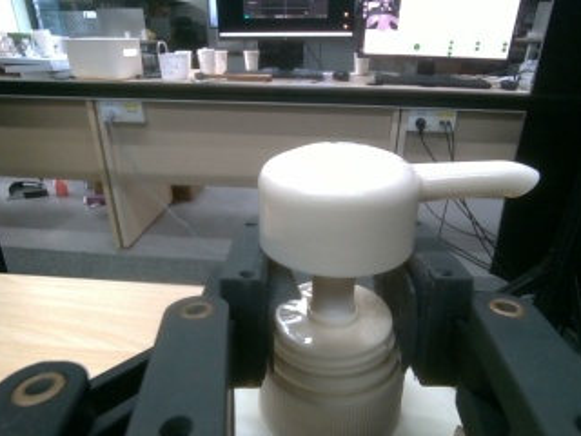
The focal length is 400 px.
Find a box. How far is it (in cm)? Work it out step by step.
Pixel: (102, 59)
Endpoints: (68, 59), (140, 59)
Span in the image = 140 - 68 = 72 px
Actual span ≈ 26.0 cm
Depth = focal length · actual span / span in the image = 400 · 26.0 / 72 = 144.4 cm
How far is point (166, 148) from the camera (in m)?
1.571
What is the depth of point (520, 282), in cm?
121.3
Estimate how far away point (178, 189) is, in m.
2.194
